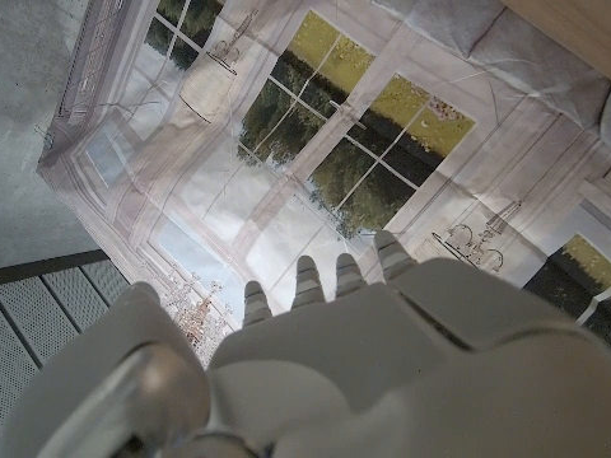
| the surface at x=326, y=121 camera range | 526 millimetres. |
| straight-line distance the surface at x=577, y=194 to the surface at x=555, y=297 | 134 millimetres. |
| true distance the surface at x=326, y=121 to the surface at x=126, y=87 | 546 millimetres. |
